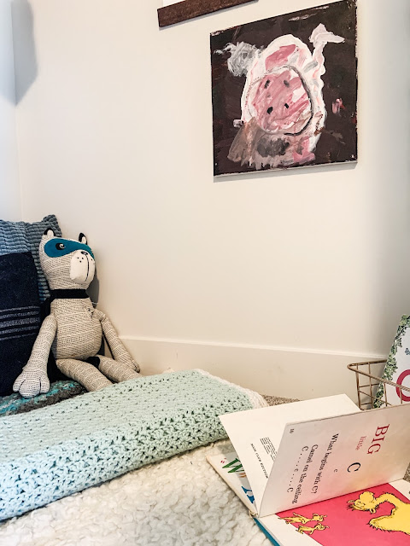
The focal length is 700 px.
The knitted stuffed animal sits 1.38 meters from the camera.
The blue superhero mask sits 1.40 meters from the camera.
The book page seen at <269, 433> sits 1.00 meters from the camera.
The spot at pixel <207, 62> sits 1.33 meters from the camera.
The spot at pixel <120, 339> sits 1.44 meters from the camera.
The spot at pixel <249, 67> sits 1.28 meters from the camera.
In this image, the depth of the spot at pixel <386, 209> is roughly 1.20 meters.
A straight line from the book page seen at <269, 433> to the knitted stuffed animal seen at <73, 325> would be 0.53 meters long.
